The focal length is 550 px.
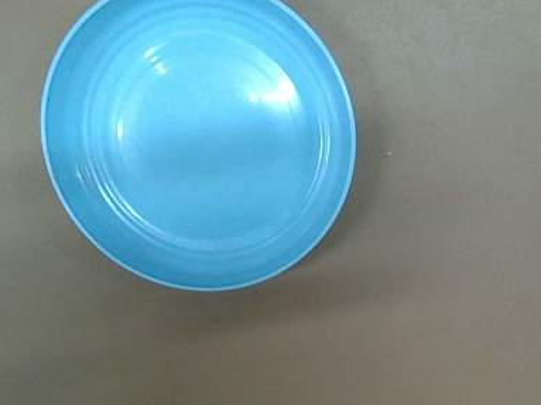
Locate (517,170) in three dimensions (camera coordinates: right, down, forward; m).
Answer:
(0.169, -0.023, 0.360)

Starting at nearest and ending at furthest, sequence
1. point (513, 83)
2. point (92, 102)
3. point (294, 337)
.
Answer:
point (513, 83), point (92, 102), point (294, 337)

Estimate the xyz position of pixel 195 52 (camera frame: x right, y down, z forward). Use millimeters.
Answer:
(-46, -95, 366)

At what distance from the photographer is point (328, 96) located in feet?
1.157

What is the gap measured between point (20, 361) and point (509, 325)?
369 millimetres

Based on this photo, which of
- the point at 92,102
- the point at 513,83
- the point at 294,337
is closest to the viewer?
the point at 513,83

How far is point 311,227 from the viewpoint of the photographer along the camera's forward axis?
36.5 centimetres

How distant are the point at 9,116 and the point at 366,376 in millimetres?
309

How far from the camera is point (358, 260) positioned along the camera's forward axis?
384mm

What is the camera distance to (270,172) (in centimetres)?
37.5

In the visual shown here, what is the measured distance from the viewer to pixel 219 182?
14.98 inches

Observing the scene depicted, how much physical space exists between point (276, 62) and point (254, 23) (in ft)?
0.087

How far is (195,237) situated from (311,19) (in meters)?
0.164

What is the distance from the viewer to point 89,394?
1.402ft

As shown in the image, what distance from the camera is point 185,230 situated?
0.388 m

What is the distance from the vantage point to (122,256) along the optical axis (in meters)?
0.379

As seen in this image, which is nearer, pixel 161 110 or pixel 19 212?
pixel 161 110

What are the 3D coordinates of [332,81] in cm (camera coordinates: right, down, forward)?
(3.9, -7.5, 34.4)

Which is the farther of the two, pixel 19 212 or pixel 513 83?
pixel 19 212

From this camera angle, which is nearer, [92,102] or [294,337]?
[92,102]

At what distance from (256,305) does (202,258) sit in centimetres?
5.3

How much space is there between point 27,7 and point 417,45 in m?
0.249

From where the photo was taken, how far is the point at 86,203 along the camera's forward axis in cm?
38.0
